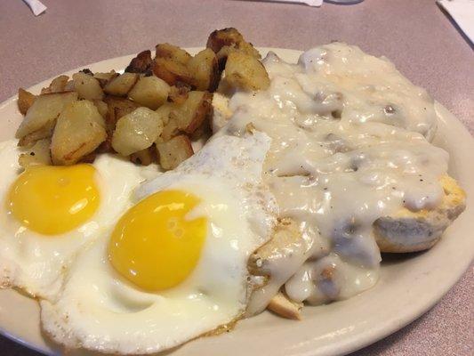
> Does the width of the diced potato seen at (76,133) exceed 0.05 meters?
Nope
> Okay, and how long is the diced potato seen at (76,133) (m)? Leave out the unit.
0.030
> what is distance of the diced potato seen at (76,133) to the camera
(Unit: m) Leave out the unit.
0.328
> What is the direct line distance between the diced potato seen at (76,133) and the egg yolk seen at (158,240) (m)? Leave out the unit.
0.067
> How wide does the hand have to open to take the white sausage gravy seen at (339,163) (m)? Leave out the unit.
0.107
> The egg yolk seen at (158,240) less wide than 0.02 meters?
Nope
